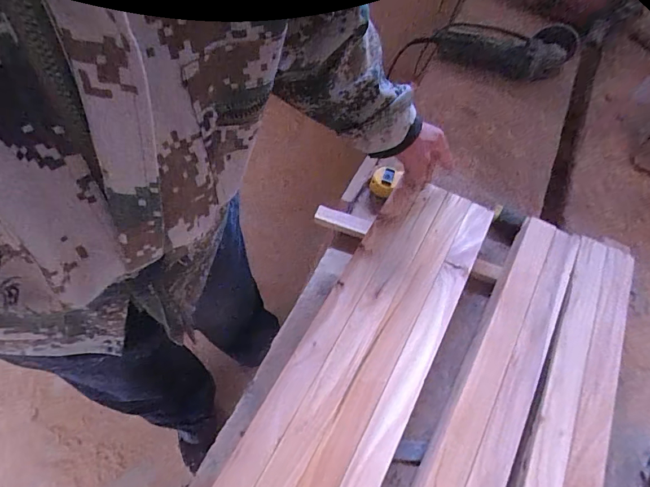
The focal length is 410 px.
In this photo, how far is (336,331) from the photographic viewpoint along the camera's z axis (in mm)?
531

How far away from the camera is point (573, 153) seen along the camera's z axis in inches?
35.01

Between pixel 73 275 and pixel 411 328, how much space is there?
0.405 meters

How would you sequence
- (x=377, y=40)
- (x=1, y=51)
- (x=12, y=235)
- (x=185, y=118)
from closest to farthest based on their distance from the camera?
1. (x=1, y=51)
2. (x=12, y=235)
3. (x=185, y=118)
4. (x=377, y=40)

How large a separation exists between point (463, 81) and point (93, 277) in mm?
902

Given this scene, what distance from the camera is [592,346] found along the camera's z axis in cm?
57.0

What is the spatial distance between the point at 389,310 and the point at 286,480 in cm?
23.9

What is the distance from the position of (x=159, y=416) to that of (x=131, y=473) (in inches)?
7.31

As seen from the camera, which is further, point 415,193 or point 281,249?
point 281,249

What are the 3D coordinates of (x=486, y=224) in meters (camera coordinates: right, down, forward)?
(0.257, -0.030, 0.651)

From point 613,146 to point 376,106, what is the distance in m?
0.695

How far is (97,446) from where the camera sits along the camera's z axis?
3.741 ft

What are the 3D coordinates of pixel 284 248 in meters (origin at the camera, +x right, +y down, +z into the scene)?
(-0.138, 0.016, 1.397)

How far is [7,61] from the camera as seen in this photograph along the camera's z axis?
18.4cm

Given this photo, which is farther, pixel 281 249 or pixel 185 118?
pixel 281 249

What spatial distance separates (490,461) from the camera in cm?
47.7

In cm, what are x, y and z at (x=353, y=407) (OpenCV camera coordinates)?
(3.4, 19.6, 48.6)

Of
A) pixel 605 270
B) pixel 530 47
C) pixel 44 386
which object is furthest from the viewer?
pixel 44 386

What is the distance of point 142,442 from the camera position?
3.778ft

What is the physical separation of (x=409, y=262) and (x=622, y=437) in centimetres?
39.5

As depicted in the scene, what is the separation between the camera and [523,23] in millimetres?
915

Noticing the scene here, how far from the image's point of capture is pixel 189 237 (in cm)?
31.7
